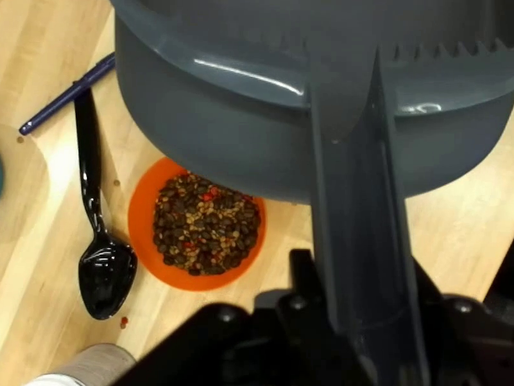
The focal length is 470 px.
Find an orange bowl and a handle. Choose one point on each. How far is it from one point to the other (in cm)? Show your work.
Orange bowl: at (188, 283), depth ≈ 41.6 cm
Handle: at (85, 103), depth ≈ 45.4 cm
Difference across the image ≈ 19.9 cm
Depth difference = 45.4 - 41.6 = 3.8 cm
Total distance = √(difference across the image² + depth difference²) = √(19.9² + 3.8²) = 20.3 cm
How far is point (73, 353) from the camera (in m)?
0.47
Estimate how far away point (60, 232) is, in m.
0.47
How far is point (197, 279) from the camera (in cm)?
42.6
